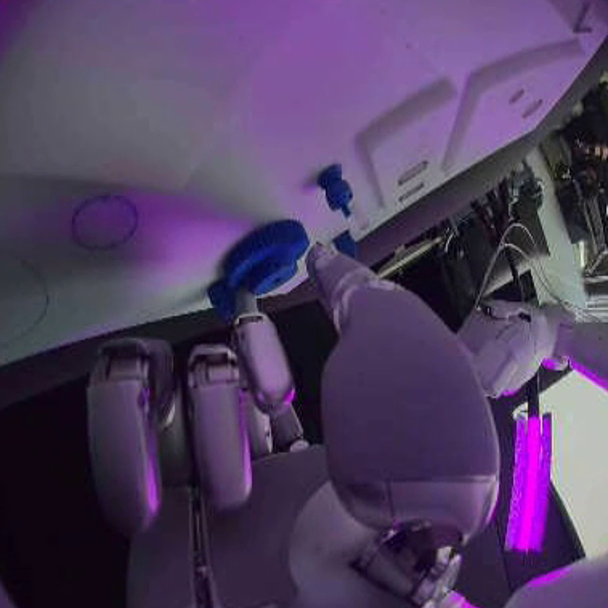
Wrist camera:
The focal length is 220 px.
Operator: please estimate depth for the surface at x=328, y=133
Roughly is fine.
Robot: Depth: 0.08 meters.
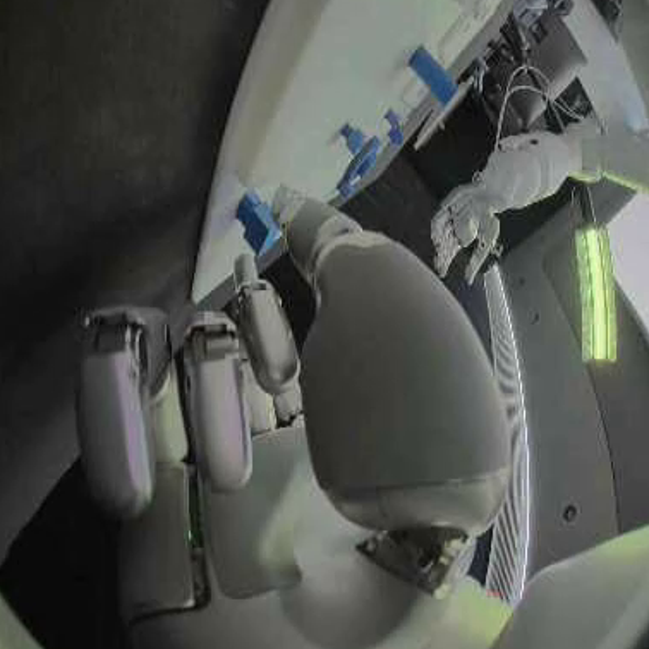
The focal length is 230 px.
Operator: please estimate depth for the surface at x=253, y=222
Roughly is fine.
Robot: Depth: 0.12 meters.
